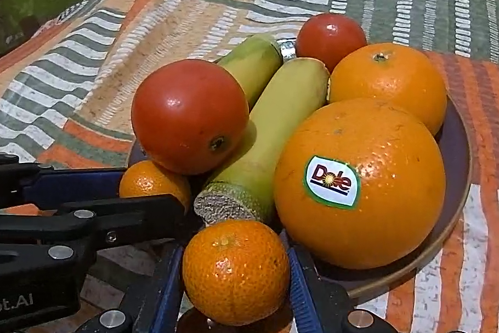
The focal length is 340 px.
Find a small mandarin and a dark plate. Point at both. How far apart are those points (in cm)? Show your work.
Small mandarin: pixel (152, 183), depth ≈ 14.5 cm
Dark plate: pixel (457, 183), depth ≈ 13.0 cm
Offset in the image plane ≈ 13.7 cm
Depth offset = 14.5 - 13.0 = 1.5 cm
Straight-line distance = √(offset in the image plane² + depth offset²) = √(13.7² + 1.5²) = 13.8 cm
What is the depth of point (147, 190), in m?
0.144
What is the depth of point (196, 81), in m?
0.129
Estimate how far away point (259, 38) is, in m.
0.211
